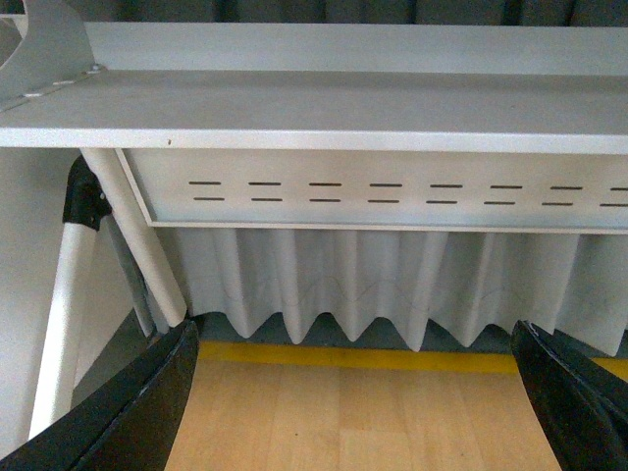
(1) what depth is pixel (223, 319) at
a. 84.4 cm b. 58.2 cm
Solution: a
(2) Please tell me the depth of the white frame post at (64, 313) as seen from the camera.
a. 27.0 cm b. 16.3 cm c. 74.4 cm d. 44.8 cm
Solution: d
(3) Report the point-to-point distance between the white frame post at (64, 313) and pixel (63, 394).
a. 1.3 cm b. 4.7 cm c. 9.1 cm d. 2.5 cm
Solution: c
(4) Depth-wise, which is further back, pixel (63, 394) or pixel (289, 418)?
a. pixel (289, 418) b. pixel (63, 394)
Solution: a
